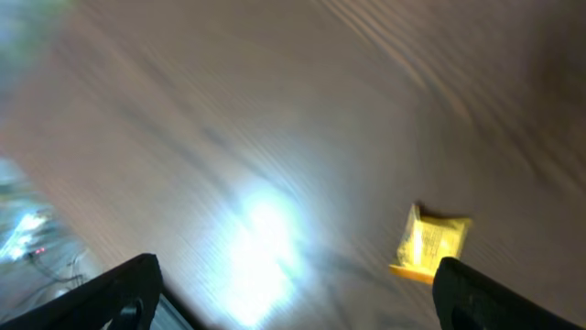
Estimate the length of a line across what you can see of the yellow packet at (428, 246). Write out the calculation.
Actual size ≈ 6.5 cm
Edges: (417, 280), (439, 219)
Apparent size = √((439 - 417)² + (280 - 219)²) = 65 px
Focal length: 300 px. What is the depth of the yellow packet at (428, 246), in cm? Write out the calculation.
Distance from the camera = focal length × actual size / apparent size = 300 × 6.5 / 65 = 30.0 cm
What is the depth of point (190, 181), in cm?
37.2
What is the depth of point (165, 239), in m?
0.383
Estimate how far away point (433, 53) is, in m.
0.307
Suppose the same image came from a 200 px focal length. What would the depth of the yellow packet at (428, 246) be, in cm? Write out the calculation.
Distance from the camera = focal length × actual size / apparent size = 200 × 6.5 / 65 = 20.0 cm
